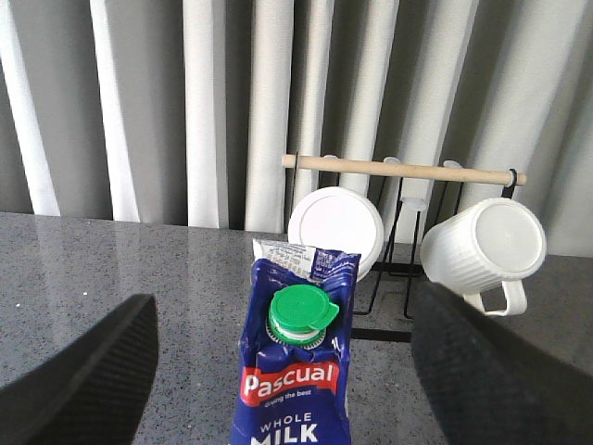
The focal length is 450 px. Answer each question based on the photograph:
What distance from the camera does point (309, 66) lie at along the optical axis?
538 millimetres

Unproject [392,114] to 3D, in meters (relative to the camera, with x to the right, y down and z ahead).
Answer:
(0.126, -0.116, 0.601)

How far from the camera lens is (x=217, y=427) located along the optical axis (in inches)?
15.06

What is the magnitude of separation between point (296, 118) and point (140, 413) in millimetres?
522

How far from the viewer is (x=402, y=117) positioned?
59.0 centimetres

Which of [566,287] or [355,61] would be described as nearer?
[355,61]

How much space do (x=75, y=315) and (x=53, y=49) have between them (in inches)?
12.80

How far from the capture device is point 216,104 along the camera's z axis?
580 millimetres

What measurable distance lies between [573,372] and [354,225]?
33.5 centimetres

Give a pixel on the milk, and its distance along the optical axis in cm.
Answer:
(296, 372), 22.7 cm

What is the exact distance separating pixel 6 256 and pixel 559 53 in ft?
2.31

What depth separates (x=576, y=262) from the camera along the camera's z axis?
2.170ft

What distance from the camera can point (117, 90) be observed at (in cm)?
56.6

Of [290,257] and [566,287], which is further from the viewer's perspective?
[566,287]

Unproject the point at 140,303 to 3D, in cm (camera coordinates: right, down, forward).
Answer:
(-3.3, 2.2, 9.7)

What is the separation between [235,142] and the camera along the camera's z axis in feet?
2.05

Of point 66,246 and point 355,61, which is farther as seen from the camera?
point 66,246

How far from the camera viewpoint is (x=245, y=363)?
0.22 metres
